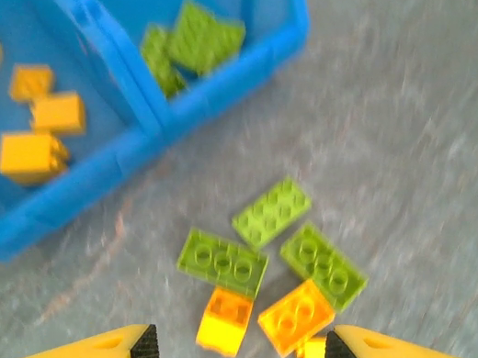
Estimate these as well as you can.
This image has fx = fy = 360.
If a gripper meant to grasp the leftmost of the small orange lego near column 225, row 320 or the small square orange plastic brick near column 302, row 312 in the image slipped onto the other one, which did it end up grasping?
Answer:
the small square orange plastic brick
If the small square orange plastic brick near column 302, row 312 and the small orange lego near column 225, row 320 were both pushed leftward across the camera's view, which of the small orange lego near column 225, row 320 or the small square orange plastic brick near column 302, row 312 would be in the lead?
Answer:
the small orange lego
